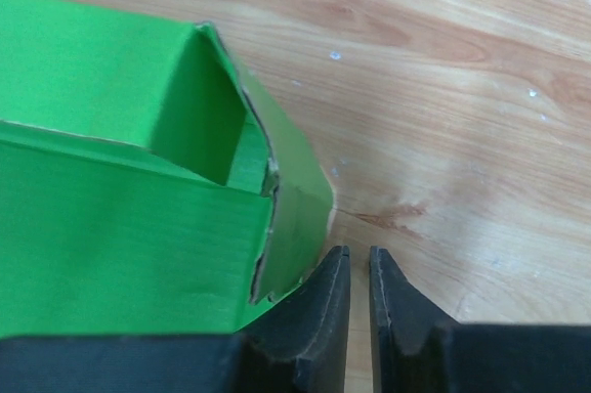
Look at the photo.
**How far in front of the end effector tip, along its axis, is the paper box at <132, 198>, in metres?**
Estimated 0.020 metres.

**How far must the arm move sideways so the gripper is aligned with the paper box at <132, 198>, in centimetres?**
7.4 centimetres to the left.

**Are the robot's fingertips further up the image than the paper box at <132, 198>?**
No.

